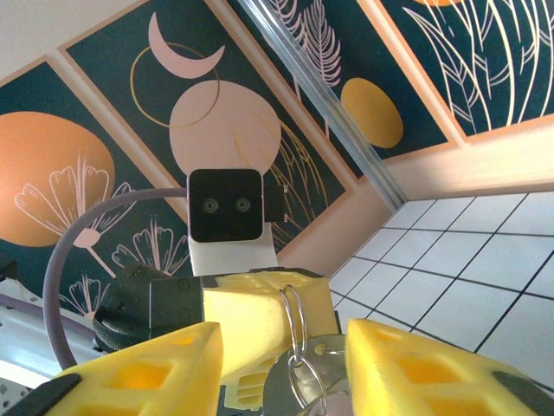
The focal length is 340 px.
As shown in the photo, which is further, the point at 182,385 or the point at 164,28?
the point at 164,28

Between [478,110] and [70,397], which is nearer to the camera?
[70,397]

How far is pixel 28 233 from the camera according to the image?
65.4 centimetres

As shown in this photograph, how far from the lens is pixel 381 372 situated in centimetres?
6.4

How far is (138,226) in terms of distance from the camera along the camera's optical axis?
715mm

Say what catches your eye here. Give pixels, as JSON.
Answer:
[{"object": "keyring", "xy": [300, 322]}]

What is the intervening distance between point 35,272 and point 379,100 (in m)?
0.77

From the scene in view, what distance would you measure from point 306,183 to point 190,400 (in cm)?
77.7

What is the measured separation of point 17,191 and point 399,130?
2.545 ft

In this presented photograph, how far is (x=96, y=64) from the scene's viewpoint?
69.6cm

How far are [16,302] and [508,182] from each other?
713mm

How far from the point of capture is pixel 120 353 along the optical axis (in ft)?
0.23

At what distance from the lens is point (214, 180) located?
0.19 m

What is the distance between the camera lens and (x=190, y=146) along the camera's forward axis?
0.75 meters

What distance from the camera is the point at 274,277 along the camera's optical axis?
148mm

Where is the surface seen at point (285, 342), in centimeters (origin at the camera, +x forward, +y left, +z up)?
(10.4, -0.3, -4.0)

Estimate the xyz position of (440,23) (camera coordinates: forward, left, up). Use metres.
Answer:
(0.507, -0.245, 0.281)

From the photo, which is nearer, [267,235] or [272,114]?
[267,235]
